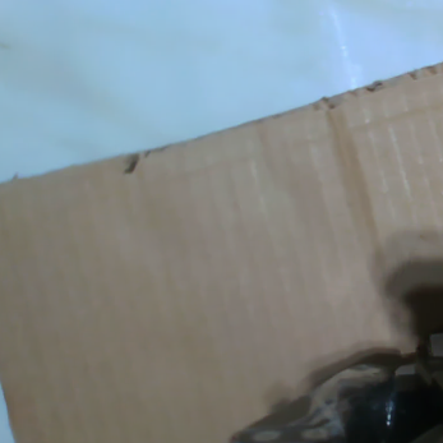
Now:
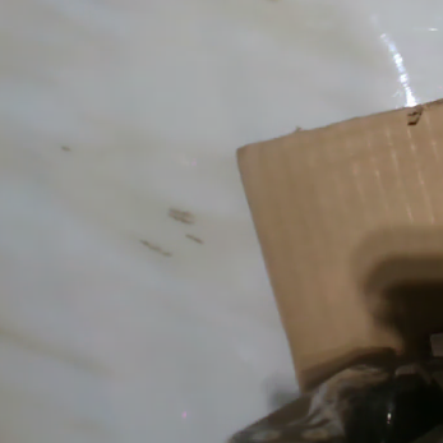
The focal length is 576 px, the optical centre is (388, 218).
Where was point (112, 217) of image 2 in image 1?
out of view
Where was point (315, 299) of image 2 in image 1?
[33, 349]
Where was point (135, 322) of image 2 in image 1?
out of view
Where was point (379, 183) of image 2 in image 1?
[98, 231]
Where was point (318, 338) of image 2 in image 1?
[36, 389]
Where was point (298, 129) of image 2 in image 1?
[15, 177]
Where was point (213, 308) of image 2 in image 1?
out of view
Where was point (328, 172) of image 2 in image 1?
[45, 221]
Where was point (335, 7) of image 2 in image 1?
[60, 54]
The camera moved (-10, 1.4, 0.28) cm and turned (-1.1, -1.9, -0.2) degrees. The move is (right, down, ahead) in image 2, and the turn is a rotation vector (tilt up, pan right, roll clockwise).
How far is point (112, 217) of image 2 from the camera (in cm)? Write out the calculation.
Match in image 1: out of view, so can't triangulate
Depth: about 23.3 cm
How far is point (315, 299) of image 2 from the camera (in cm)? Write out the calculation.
Match in image 1: (33, 349)
Lens distortion: small
Corrected for the turn = (33, 349) rotated by (1.1, 1.9, 0.2) degrees = (60, 334)
Disparity in x = 60 - 315 = -255 px
Pixels from centre = 60 - 388 = -328 px
Depth = (focal length * move right - pixels from centre * move ahead) / disparity = (576 * (-10) - (-328) * 0.28) / (-255) = (-5760 - (-91.84)) / (-255) = -5668.16 / (-255) = 22.2 cm
